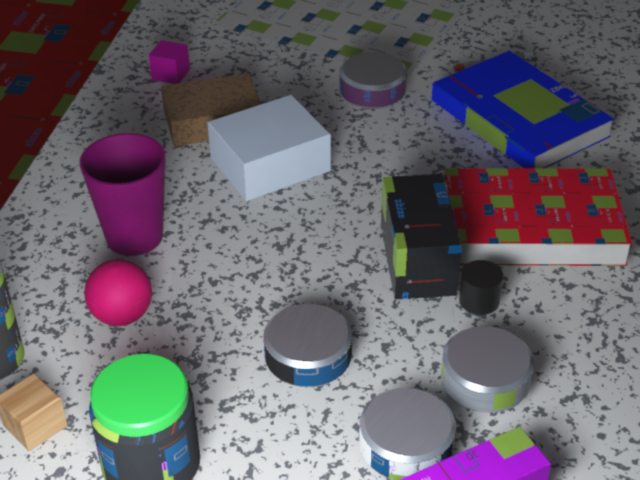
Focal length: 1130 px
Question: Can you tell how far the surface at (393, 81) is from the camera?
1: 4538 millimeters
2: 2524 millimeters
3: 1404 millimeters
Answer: 3

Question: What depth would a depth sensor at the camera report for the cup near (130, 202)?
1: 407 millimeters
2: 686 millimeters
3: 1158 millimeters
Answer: 3

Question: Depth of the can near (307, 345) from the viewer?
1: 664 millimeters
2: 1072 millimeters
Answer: 2

